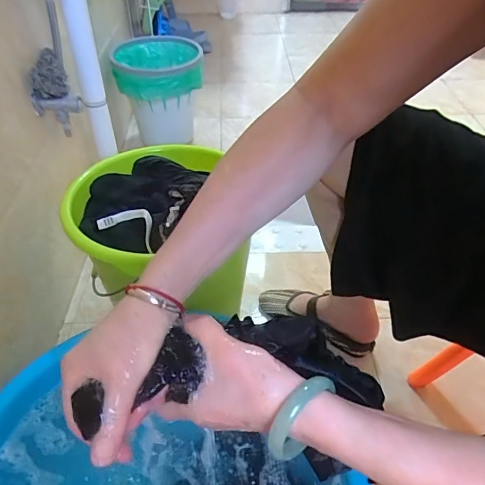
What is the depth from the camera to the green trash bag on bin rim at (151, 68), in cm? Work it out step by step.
Opposite edges: (111, 68), (203, 68)
Actual size parallel to the image plane ≈ 27.4 cm
Apparent size = 203 - 111 = 92 px
Focal length ≈ 410 px
Depth = focal length · actual size / apparent size = 410 · 27.4 / 92 = 122.1 cm
